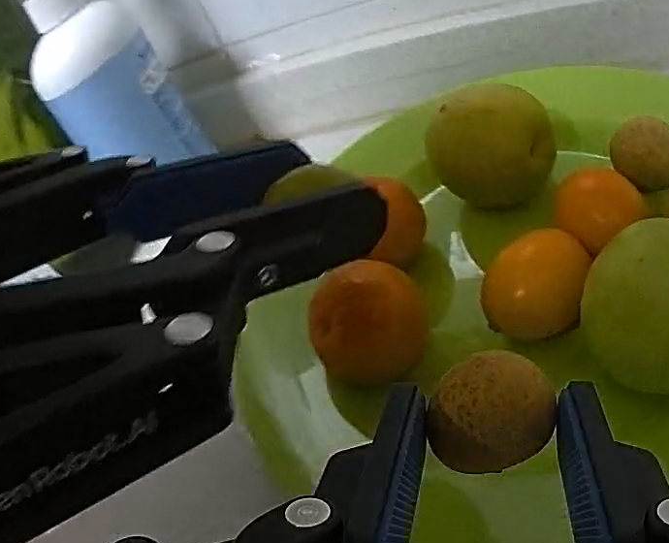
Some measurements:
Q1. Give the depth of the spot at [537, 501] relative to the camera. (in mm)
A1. Relative to the camera, the spot at [537, 501] sits at a depth of 150 millimetres.

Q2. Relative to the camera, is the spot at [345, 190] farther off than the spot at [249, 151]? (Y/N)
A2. N

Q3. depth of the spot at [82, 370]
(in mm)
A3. The camera sees the spot at [82, 370] at a depth of 84 millimetres.

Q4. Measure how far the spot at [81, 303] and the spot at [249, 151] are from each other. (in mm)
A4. distance from the spot at [81, 303] to the spot at [249, 151] is roughly 78 millimetres

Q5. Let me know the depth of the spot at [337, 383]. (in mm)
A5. From where the picture was taken, the spot at [337, 383] is about 208 millimetres away.

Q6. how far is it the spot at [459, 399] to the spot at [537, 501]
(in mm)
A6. The Euclidean distance from the spot at [459, 399] to the spot at [537, 501] measures 61 millimetres.

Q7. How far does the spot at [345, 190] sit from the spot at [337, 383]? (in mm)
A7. The Euclidean distance from the spot at [337, 383] to the spot at [345, 190] measures 90 millimetres.

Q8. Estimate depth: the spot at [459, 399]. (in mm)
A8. The spot at [459, 399] has a depth from the camera of 115 millimetres.

